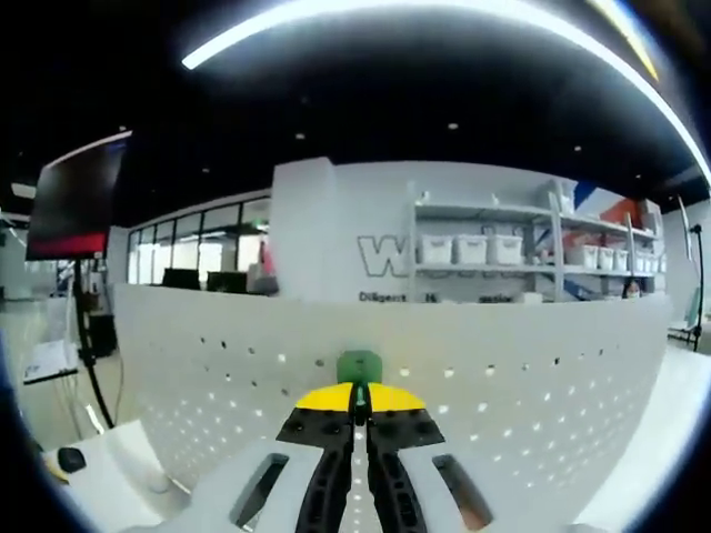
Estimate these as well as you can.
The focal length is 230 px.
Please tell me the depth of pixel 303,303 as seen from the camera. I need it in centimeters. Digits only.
13.6
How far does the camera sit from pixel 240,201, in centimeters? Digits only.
357.6
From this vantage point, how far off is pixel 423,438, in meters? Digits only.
0.060
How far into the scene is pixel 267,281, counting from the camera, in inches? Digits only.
100.7
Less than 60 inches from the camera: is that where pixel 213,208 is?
No.
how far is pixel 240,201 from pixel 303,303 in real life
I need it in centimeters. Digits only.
419.3
